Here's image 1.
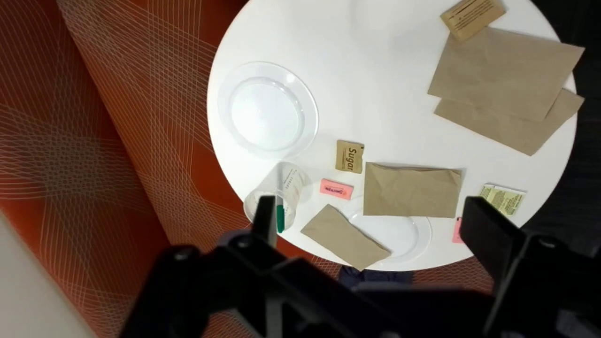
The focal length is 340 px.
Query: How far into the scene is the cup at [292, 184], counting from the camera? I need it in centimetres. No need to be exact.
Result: 65 centimeters
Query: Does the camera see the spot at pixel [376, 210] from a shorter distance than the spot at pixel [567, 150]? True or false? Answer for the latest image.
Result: False
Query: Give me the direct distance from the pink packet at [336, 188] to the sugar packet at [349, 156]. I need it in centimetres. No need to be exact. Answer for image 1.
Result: 8 centimeters
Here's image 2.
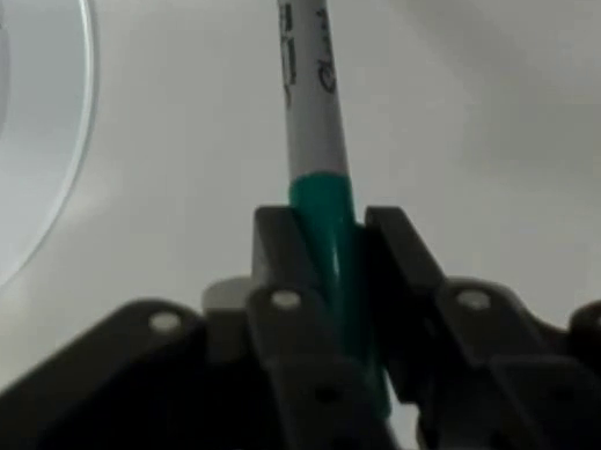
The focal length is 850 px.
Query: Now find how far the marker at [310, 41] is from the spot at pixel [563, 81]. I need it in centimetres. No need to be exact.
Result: 10 centimeters
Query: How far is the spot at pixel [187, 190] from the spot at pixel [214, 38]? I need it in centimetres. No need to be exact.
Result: 5 centimeters
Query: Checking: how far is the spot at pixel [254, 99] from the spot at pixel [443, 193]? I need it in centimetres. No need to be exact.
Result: 6 centimeters
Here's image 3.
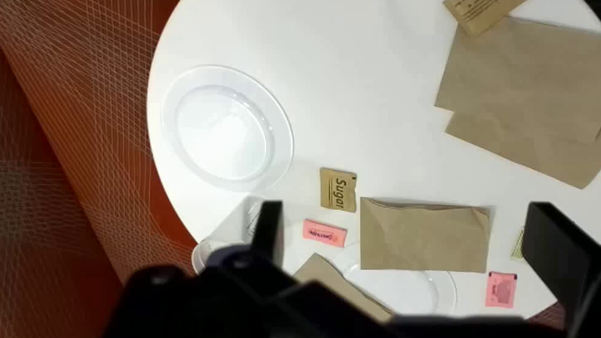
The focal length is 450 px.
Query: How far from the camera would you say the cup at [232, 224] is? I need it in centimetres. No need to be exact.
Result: 62 centimeters
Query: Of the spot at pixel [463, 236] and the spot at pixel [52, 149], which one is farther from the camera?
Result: The spot at pixel [52, 149]
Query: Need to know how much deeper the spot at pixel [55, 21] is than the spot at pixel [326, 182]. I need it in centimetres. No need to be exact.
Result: 38 centimeters
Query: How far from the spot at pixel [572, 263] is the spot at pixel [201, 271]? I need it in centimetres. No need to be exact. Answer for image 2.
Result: 11 centimeters
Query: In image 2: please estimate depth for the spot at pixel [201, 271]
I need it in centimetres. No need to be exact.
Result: 26 centimeters
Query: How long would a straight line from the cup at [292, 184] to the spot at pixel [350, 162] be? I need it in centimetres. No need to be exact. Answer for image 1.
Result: 12 centimeters
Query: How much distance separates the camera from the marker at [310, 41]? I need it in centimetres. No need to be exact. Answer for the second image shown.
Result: 19 centimeters
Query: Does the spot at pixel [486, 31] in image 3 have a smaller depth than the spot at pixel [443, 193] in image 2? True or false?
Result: False
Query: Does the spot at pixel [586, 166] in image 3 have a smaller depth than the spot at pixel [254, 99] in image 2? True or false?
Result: False
